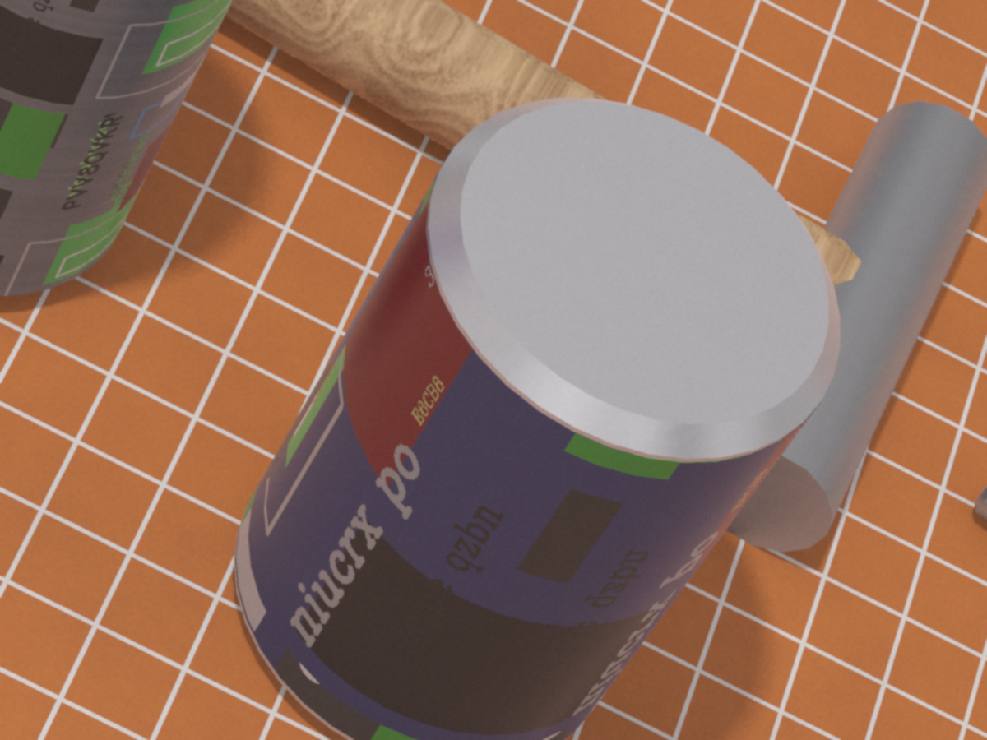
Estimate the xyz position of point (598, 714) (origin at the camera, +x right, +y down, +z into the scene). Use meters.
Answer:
(0.019, 0.064, 0.755)

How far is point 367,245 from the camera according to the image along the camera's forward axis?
802mm

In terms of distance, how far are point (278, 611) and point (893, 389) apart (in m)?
0.153

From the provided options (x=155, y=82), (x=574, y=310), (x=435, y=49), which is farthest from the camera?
(x=435, y=49)

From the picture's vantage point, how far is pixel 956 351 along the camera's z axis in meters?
0.844

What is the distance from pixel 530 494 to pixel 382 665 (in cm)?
5.9

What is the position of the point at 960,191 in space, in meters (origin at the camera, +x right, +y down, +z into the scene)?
(0.096, -0.037, 0.836)

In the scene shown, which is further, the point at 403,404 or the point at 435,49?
the point at 435,49

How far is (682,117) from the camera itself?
33.65 inches

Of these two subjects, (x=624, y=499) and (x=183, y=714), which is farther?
(x=183, y=714)

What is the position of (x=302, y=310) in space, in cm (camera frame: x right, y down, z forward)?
(-3.7, -1.2, 78.6)

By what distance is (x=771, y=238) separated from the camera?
68.6 centimetres

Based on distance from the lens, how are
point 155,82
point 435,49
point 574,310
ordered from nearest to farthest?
1. point 574,310
2. point 155,82
3. point 435,49

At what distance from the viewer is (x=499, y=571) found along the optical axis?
0.681 meters

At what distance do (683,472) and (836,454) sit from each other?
0.418 feet

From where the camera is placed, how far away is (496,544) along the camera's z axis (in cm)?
67.6

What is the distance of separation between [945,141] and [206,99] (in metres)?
0.154

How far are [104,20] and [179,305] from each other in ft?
0.314

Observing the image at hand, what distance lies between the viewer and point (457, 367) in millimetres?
658

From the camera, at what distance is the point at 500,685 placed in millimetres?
707

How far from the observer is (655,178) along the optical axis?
2.244 ft

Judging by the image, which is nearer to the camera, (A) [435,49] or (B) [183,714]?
(B) [183,714]

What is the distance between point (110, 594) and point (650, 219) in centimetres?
12.7
